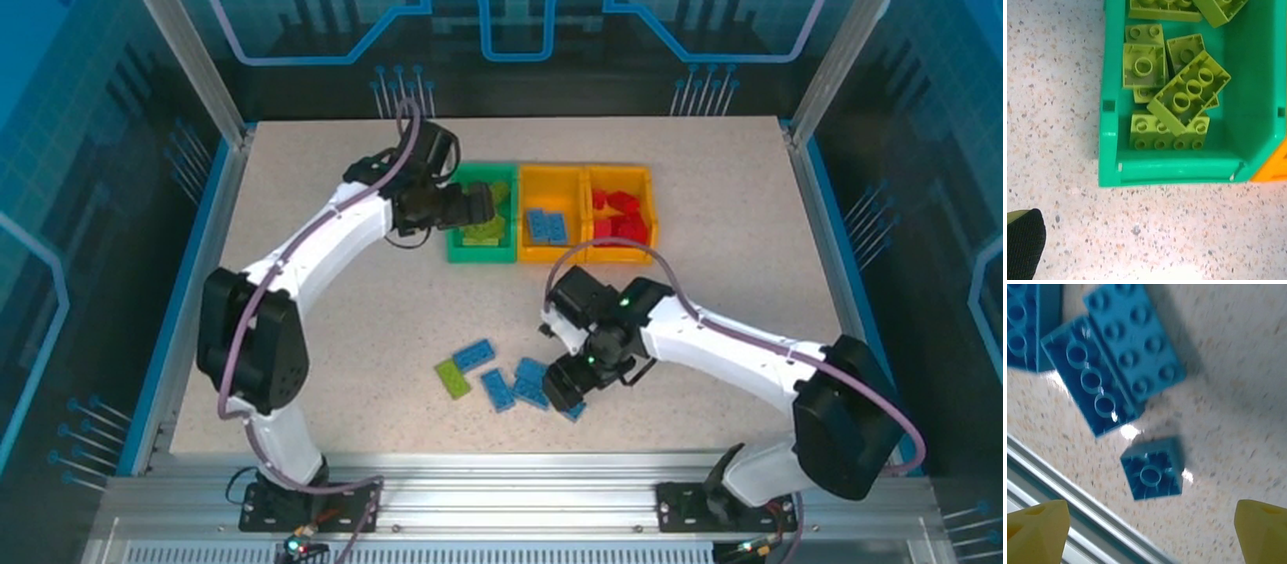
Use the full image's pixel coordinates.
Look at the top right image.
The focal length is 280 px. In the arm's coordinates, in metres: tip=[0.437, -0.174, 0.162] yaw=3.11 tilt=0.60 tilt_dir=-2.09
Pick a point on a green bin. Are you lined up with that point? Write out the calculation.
Green bin: pixel (1182, 170)
Going straight down, the gripper lands at: (1131, 177)
Error right in the image ≈ 0.037 m
Error up in the image ≈ 0.005 m
Image right, in the arm's axes = (cos(yaw), sin(yaw)) = (cos(3.11), sin(3.11)) = (-1.000, 0.032)
Image up, in the arm's axes = (-sin(yaw), cos(yaw)) = (-0.032, -1.000)
Move = error right × image right + error up × image up = 0.037 × (-1.000, 0.032) + 0.005 × (-0.032, -1.000) = (-0.037, -0.004) m
Target = tip + move = (0.437, -0.174) + (-0.037, -0.004) = (0.400, -0.178) m
Length of the move = √((-0.037)² + (-0.004)²) = 0.037 m
Lined up (within 0.02 m)? 0.037 ≥ 0.02, so no
